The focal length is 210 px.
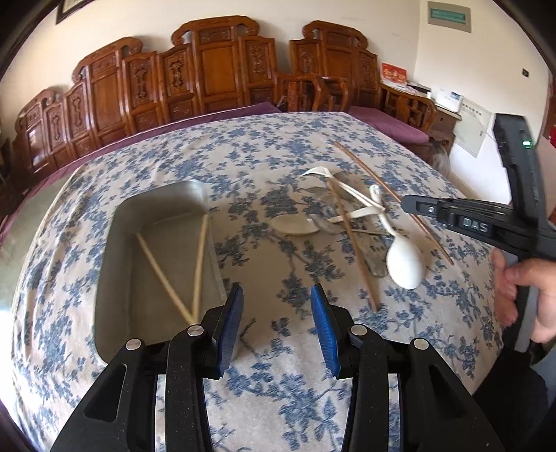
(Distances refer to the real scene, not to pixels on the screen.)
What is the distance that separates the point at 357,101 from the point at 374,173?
1.276m

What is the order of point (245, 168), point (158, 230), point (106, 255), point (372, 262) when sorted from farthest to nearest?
point (245, 168)
point (158, 230)
point (372, 262)
point (106, 255)

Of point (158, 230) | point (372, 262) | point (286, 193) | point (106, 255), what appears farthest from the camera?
point (286, 193)

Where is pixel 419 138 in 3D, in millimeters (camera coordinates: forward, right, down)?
(901, 784, -541)

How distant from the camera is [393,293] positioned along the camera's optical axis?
20.3 centimetres

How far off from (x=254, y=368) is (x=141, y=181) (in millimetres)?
390

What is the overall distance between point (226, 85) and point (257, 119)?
0.713 m

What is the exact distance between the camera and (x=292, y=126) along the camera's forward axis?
0.536 metres

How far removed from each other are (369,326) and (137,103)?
1428 millimetres

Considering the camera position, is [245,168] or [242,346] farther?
[245,168]

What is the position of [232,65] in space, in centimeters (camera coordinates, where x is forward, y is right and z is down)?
(93.3, -26.3, -100.0)

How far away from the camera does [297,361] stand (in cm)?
16.1

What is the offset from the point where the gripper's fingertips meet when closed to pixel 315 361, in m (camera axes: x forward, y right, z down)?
(0.030, 0.033, 0.073)

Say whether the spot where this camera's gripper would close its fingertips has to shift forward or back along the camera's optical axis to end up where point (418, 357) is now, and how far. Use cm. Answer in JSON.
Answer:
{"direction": "back", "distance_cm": 7.5}

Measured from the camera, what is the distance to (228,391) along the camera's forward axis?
0.141m

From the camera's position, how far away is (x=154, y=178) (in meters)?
0.354

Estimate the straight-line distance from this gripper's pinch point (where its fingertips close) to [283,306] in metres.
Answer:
0.074

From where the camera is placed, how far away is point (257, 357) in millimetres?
163

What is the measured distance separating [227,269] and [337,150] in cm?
36.0

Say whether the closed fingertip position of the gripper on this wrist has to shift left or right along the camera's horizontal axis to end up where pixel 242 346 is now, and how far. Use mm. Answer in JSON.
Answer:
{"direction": "left", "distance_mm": 31}

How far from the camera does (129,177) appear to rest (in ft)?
1.211

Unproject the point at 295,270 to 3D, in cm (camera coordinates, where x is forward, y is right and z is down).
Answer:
(22.5, 1.9, 3.6)

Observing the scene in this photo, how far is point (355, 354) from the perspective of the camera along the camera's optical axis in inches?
2.62

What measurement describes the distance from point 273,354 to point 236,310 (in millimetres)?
90

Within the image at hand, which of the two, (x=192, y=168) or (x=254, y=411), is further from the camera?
(x=192, y=168)

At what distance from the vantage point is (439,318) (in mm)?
177
